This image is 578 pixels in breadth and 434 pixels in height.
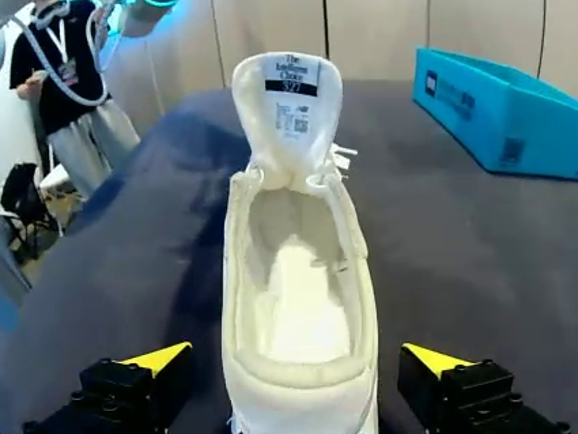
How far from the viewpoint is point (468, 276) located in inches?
8.69

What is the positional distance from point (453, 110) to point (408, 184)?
0.773 ft

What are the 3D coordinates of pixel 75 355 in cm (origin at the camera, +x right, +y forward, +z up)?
(-20.1, 18.8, -12.2)

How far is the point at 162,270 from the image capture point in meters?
0.263

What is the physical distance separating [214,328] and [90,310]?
144mm

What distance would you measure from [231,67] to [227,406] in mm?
1915

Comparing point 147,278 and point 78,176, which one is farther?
point 78,176

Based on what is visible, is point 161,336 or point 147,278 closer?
point 161,336

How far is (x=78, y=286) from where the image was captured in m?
0.255

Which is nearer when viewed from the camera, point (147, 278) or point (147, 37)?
point (147, 278)

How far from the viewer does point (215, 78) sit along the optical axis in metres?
1.753

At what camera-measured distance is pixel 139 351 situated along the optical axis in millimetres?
194

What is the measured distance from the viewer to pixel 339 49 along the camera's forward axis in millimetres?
1406

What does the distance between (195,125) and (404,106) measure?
46.7 cm

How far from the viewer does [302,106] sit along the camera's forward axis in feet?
0.574

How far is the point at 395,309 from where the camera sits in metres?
0.207

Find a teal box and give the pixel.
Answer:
[510,113]

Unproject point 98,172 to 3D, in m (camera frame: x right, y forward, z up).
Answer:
(-0.930, 1.170, 0.242)
